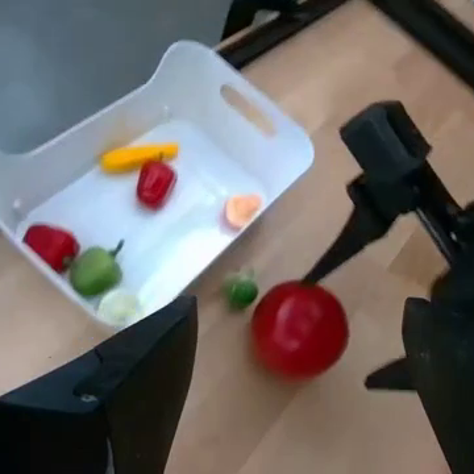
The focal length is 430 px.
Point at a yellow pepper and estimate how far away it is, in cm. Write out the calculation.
Position in the image: (123, 159)
Endpoints: (100, 162), (177, 153)
Span in the image = √((177 - 100)² + (162 - 153)²) = 78 px
Physical span ≈ 6.2 cm
Distance = focal length × physical span / span in the image = 430 × 6.2 / 78 = 34.2 cm
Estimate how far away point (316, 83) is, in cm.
46.5
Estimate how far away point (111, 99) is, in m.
1.30
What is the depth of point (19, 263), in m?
0.30
